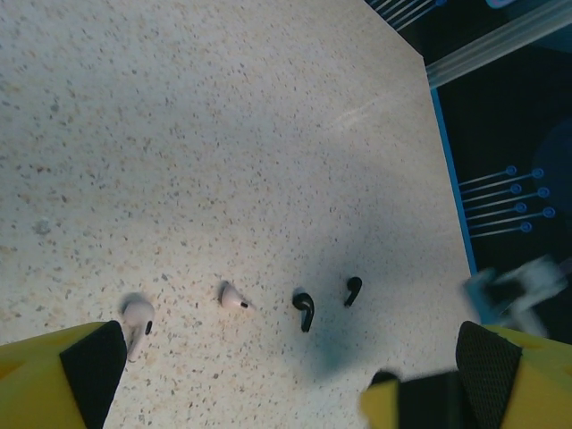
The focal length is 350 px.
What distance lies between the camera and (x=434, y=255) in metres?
0.527

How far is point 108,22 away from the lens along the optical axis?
0.236 m

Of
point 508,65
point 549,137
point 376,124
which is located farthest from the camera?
point 508,65

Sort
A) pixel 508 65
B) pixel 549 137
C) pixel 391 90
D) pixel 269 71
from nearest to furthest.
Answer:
1. pixel 269 71
2. pixel 391 90
3. pixel 549 137
4. pixel 508 65

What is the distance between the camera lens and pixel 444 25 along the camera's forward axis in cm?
65.0

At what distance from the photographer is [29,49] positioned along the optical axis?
0.197 m

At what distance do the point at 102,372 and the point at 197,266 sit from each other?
154 mm

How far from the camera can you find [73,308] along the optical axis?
0.182m

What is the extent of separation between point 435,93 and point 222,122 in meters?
0.649

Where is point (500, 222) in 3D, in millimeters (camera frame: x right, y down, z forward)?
(410, 17, 658)

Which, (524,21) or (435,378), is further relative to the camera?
(524,21)

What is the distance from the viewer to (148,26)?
25.8 cm

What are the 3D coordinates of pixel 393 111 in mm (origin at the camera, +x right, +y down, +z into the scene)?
(170, -162, 548)

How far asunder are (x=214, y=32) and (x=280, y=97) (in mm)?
84

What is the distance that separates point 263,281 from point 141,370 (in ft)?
0.356

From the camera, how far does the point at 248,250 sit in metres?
0.275

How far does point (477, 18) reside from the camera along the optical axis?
64.0 cm

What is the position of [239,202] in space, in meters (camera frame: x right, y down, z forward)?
(-0.037, -0.009, 0.281)

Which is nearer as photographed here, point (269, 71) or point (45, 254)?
point (45, 254)

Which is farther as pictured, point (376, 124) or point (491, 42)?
point (491, 42)

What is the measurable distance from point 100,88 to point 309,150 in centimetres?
20.3

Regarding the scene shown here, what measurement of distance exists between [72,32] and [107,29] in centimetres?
2.4

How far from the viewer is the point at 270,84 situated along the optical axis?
1.129ft
